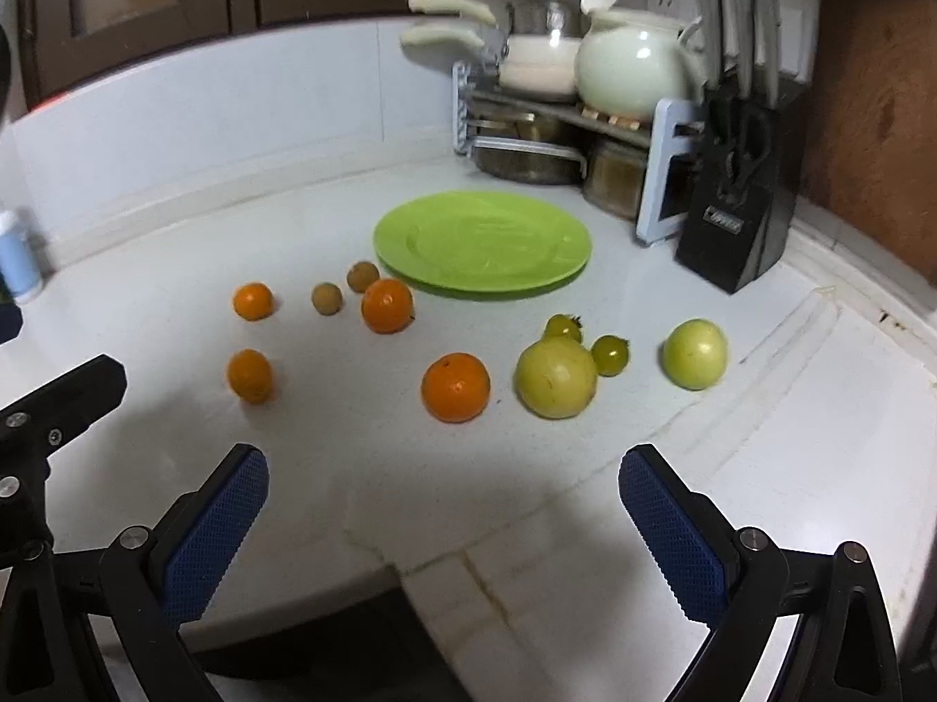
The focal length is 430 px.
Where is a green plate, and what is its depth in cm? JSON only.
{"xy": [447, 241], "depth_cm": 44.3}
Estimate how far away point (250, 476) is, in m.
0.095
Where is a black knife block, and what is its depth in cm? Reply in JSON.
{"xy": [740, 209], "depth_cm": 33.4}
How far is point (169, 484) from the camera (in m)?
0.215
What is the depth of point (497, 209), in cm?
49.6
